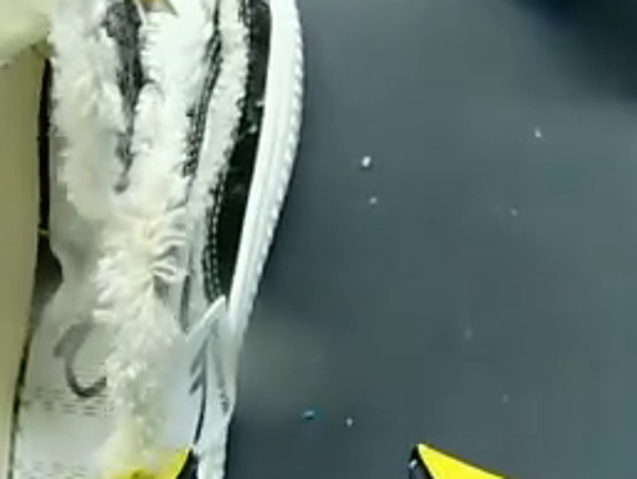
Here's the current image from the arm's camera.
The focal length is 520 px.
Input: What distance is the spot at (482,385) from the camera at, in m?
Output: Maybe 0.171 m.
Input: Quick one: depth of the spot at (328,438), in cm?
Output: The depth is 16.2 cm.
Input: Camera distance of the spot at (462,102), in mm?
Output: 194 mm, roughly.
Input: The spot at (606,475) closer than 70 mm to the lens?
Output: no
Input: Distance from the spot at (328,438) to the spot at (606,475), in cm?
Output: Just about 11.4 cm.
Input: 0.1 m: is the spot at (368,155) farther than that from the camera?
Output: yes
